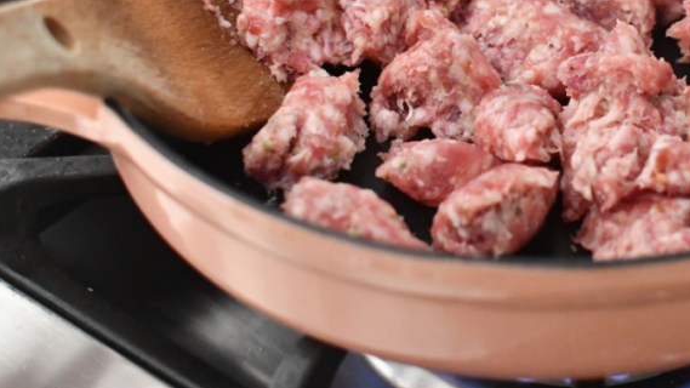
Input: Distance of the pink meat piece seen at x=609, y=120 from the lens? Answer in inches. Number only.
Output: 20.5
